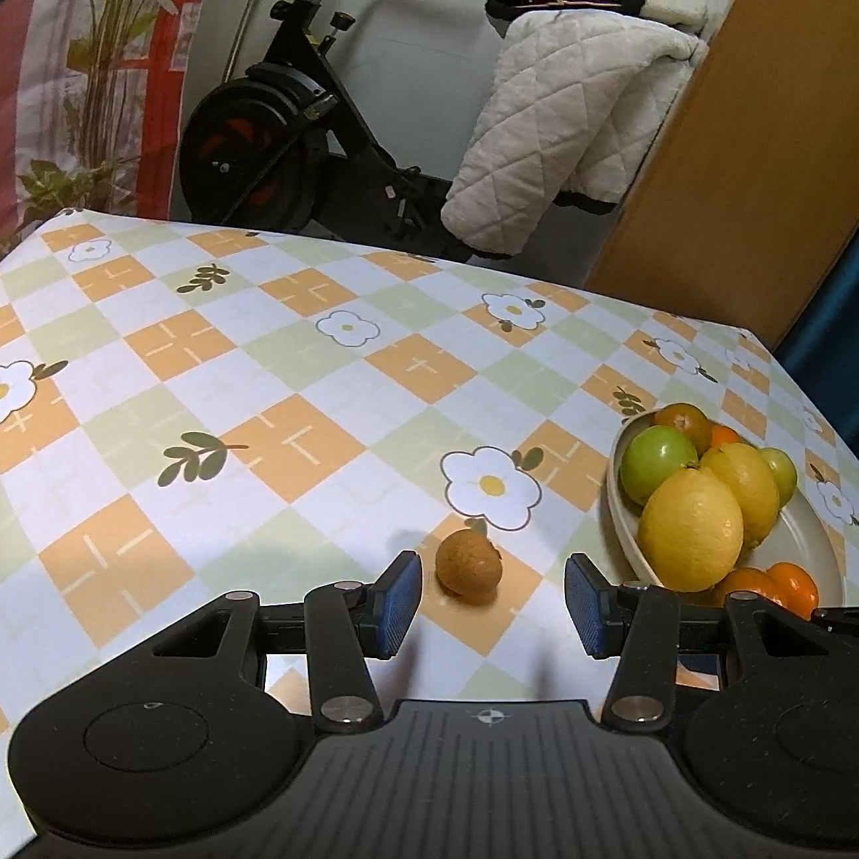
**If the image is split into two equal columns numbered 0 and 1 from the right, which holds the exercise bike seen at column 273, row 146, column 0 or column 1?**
column 1

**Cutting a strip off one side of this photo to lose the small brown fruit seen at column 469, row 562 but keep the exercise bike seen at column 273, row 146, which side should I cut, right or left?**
right

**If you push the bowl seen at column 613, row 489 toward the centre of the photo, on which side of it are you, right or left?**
right

